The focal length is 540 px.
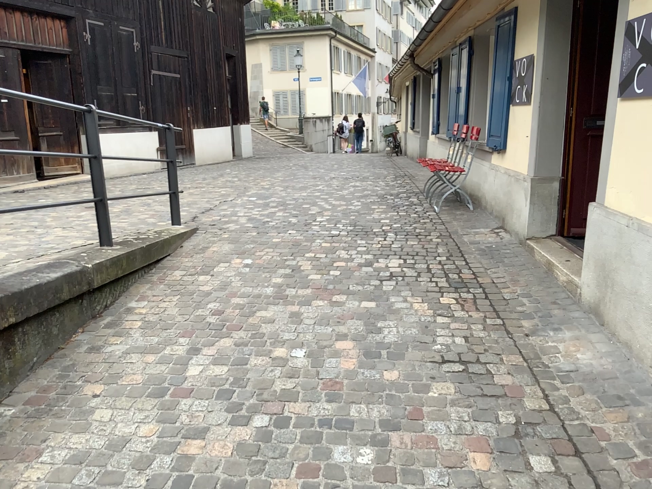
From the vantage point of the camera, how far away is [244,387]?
2.59 metres

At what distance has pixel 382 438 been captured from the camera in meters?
2.20

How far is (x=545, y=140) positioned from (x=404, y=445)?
9.95 feet

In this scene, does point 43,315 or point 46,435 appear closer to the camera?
point 46,435

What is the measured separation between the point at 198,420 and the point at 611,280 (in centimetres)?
220

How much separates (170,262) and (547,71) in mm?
3311

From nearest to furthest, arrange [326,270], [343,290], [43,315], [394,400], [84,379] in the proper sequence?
[394,400], [84,379], [43,315], [343,290], [326,270]

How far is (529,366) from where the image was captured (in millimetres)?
2701

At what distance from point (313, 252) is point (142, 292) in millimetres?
1501

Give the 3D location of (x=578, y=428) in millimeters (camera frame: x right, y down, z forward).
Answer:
(1057, 751, 2223)

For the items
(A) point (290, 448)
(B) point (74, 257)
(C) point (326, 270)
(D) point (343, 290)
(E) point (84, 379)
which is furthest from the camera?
(C) point (326, 270)

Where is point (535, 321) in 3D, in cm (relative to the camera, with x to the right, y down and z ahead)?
(125, 45, 317)

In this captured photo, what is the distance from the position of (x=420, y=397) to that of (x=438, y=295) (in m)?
1.26

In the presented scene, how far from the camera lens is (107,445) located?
7.18 ft

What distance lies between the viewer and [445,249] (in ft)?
15.2

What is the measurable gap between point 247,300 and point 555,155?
8.86 feet

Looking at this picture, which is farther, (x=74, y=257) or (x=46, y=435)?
(x=74, y=257)

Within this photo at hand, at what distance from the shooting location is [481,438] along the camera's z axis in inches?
85.8

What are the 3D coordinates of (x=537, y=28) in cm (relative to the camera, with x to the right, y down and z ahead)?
(167, -167, 418)

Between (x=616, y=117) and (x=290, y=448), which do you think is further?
(x=616, y=117)

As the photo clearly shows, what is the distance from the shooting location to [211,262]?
440cm

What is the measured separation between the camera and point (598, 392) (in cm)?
244

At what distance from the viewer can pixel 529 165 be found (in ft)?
14.2
